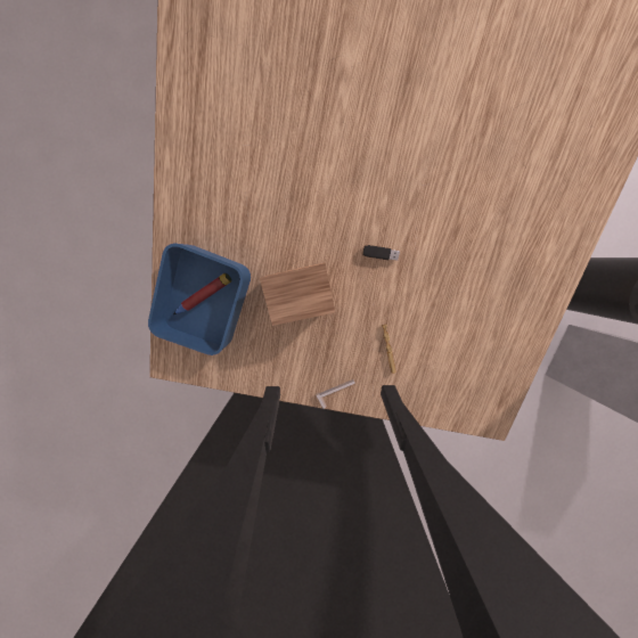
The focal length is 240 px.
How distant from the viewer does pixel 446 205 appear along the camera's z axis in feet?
0.97

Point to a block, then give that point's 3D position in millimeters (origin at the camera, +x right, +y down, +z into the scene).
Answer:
(297, 294), at (-24, -28, 271)

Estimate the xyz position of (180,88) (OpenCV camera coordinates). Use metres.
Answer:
(-0.157, -0.262, 0.268)

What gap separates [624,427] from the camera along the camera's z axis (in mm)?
1309

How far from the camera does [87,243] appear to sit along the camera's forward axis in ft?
3.59

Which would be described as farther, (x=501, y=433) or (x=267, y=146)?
(x=501, y=433)

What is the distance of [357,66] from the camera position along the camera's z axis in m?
0.26

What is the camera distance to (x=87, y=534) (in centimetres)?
155.0

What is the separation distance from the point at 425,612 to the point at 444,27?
2.773 ft

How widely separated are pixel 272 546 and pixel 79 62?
1749mm

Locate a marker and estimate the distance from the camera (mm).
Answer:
(204, 293), 308 mm

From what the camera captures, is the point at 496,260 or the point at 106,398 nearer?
the point at 496,260

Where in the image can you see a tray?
[209, 313]

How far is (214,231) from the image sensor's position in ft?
1.00

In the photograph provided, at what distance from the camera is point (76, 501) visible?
4.859ft

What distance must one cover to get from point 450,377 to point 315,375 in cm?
20.3

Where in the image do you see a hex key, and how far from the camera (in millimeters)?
(332, 391), 354 millimeters

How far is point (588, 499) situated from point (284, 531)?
2.06 m

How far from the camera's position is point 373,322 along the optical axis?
1.095 feet

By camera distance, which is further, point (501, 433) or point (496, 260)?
point (501, 433)

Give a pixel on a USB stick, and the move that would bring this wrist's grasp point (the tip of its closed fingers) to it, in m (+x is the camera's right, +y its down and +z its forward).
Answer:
(381, 253), offset (0.072, -0.130, 0.148)

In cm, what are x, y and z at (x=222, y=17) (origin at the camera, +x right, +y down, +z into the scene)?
(-10.3, -32.2, 25.2)
